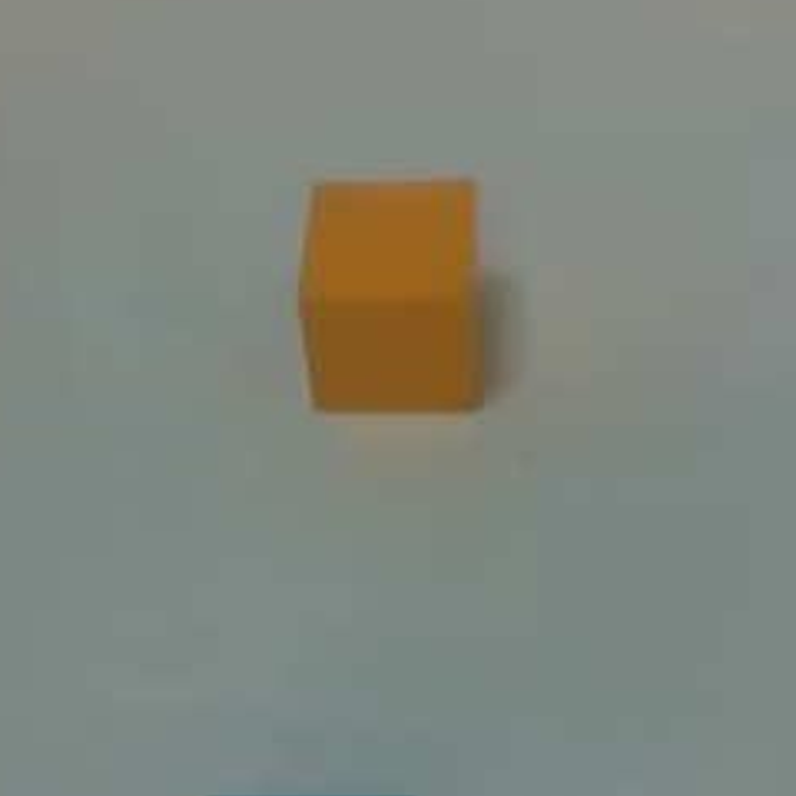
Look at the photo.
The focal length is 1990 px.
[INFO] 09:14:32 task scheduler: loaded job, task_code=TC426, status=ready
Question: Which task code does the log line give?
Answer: TC426

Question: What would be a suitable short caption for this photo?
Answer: A lone block on a plain surface

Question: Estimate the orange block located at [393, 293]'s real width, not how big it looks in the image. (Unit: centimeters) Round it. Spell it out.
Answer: Four centimetres.

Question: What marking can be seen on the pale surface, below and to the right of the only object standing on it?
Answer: A small dark speck

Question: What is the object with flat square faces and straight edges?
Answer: It is an orange cube-shaped block.

